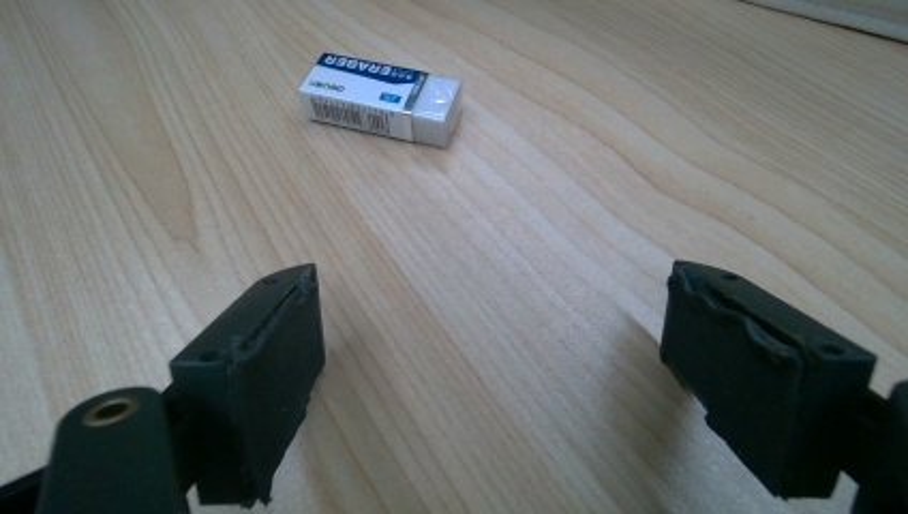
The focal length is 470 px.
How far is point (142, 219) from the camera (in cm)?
12.1
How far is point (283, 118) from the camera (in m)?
0.138
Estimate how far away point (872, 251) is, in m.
0.116
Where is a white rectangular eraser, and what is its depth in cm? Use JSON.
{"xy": [373, 97], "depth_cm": 12.6}
